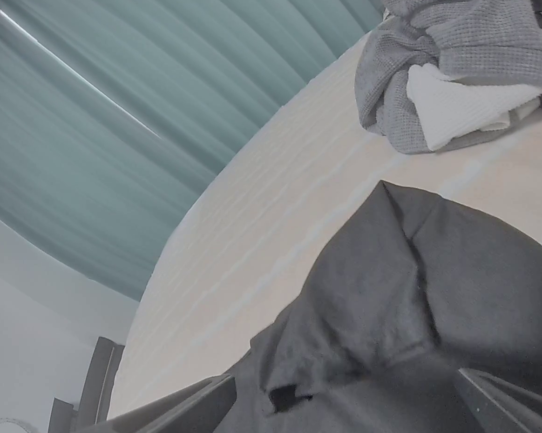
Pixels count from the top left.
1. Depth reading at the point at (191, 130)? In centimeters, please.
142.1 cm
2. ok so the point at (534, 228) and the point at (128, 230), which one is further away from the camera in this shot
The point at (128, 230)
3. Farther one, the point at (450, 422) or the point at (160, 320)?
The point at (160, 320)
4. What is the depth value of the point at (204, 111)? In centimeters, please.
136.0 cm
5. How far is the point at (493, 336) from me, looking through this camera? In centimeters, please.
6.2 cm
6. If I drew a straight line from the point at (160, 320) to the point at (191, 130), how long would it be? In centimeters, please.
114.5 cm
